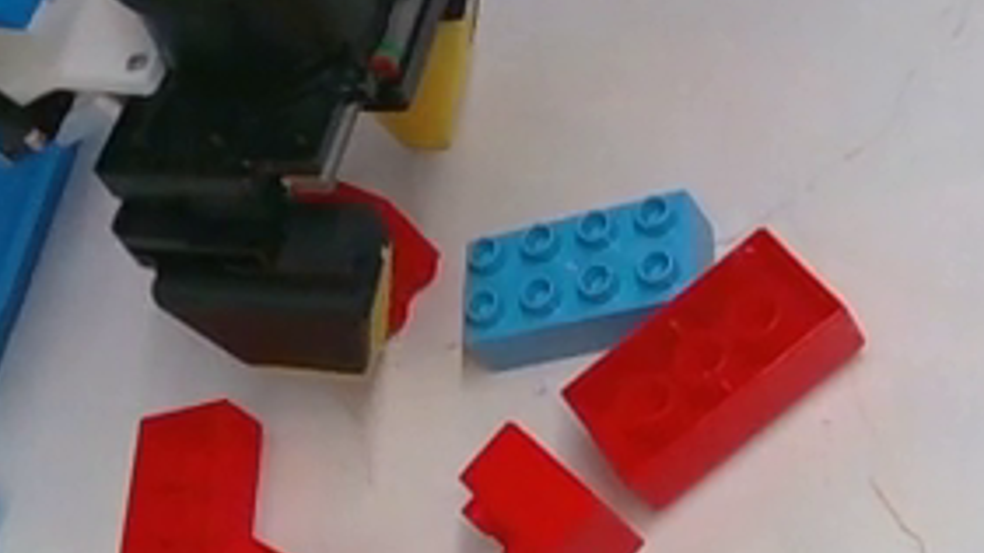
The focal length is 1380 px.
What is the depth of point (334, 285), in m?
0.33
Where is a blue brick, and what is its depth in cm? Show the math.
Position in the image: (586, 274)
Edge pixels: (463, 312), (712, 253)
Size in the image = √((712 - 463)² + (312 - 253)²) = 256 px
Real size ≈ 6.7 cm
Distance from the camera = focal length × real size / size in the image = 1380 × 6.7 / 256 = 36.1 cm
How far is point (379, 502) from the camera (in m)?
0.37
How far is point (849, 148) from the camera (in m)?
0.36
